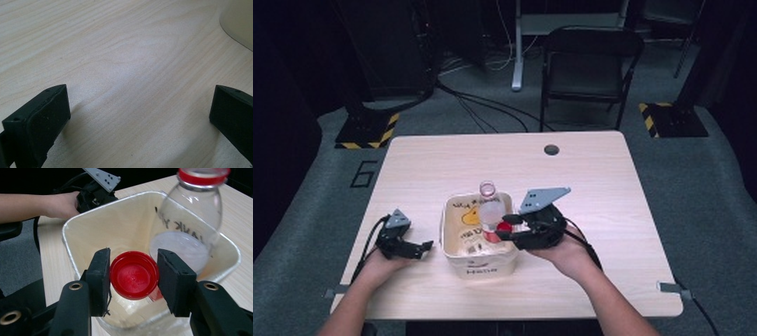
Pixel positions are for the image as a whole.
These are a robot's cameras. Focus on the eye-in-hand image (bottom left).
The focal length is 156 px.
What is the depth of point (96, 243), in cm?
24.4
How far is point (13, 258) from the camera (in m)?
1.182
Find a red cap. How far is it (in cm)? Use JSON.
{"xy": [133, 280], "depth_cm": 9.4}
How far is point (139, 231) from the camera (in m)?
0.281
